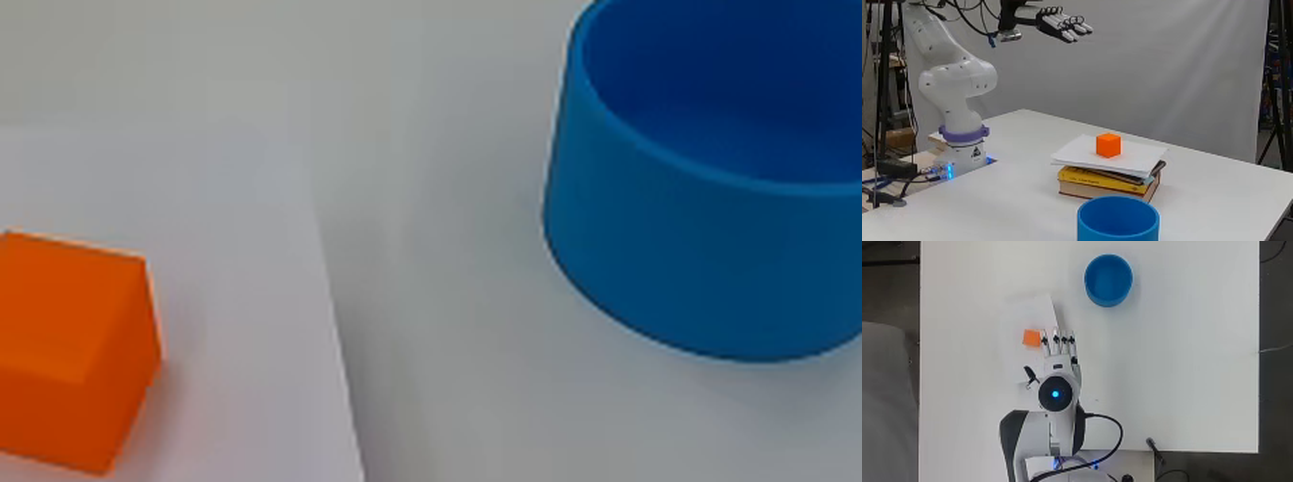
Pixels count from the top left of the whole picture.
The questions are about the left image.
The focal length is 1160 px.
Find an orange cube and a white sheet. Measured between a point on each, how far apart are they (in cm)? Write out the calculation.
Orange cube: at (51, 349), depth: about 35.1 cm
White sheet: at (16, 475), depth: about 37.4 cm
Offset across the image: about 4.7 cm
Depth offset = 37.4 - 35.1 = 2.3 cm
Total distance = sqrt(offset across the image^2 + depth offset^2) = sqrt(4.7^2 + 2.3^2) = 5.2 cm
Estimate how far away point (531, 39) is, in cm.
70.1
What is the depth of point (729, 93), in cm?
59.7
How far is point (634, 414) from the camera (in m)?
0.501
